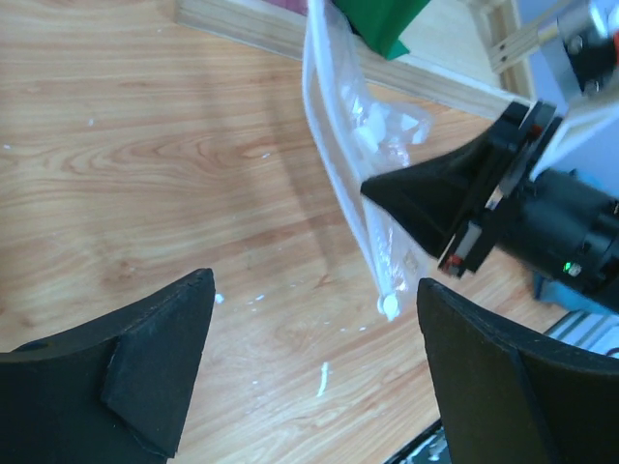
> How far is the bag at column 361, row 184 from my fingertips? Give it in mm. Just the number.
155
